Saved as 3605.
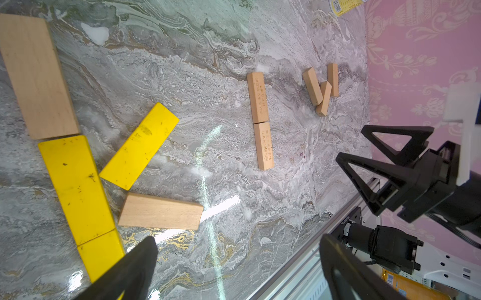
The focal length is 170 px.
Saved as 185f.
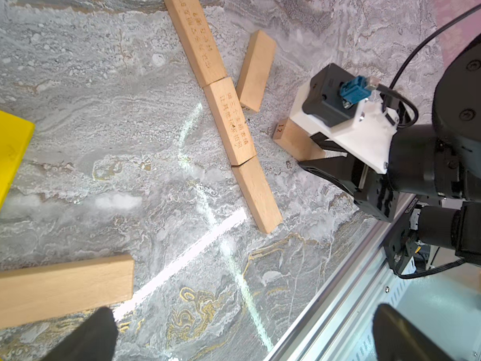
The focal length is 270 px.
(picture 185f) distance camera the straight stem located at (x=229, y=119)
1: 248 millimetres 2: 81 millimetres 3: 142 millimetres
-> 1
